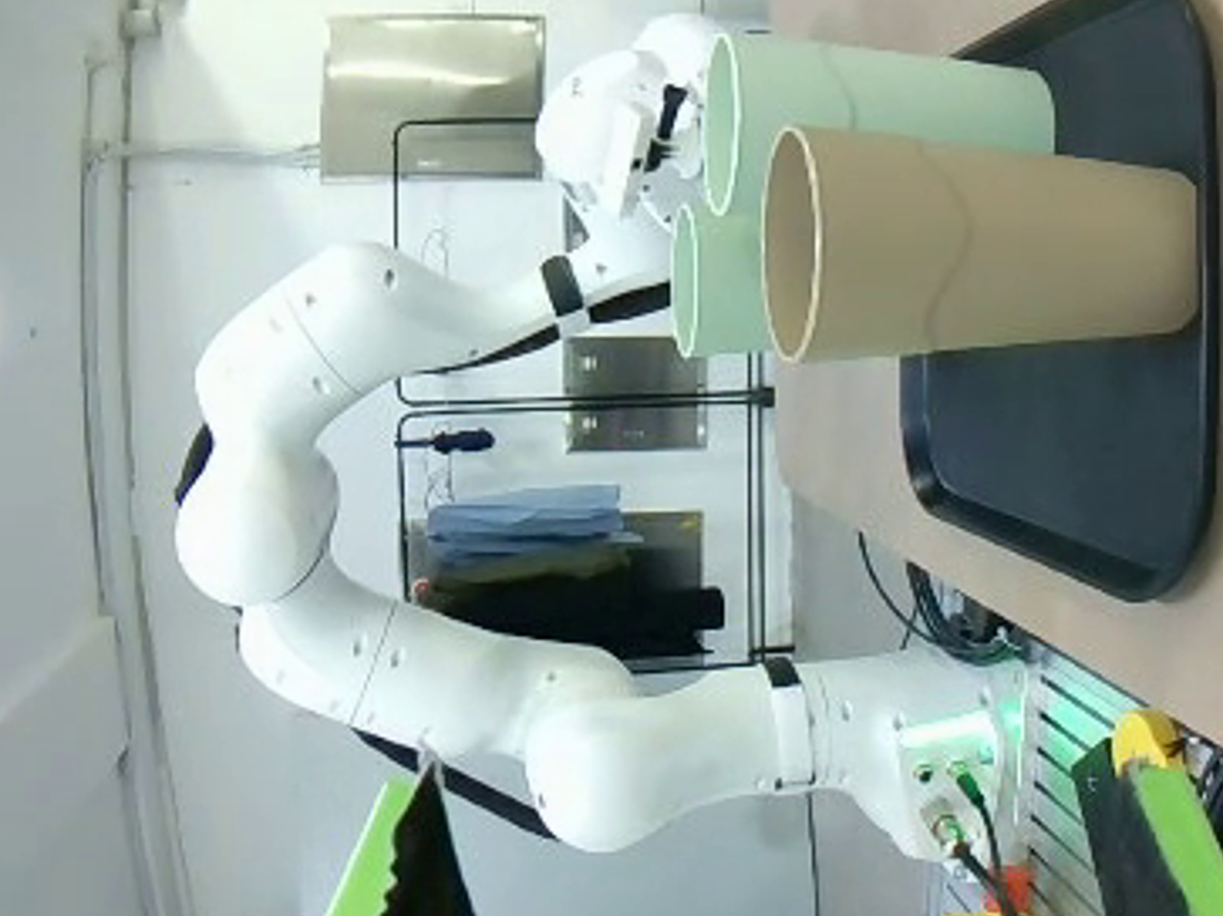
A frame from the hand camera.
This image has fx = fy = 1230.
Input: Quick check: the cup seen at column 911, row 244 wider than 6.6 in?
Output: No.
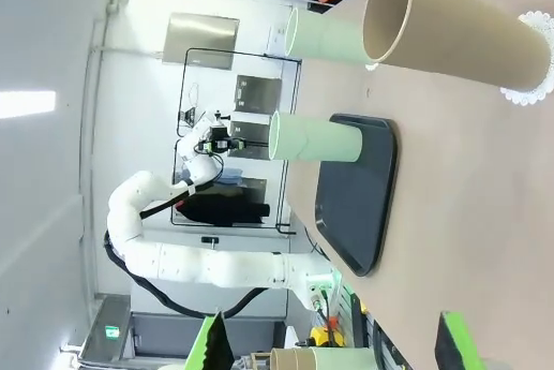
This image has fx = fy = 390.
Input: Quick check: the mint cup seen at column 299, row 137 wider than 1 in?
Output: Yes.
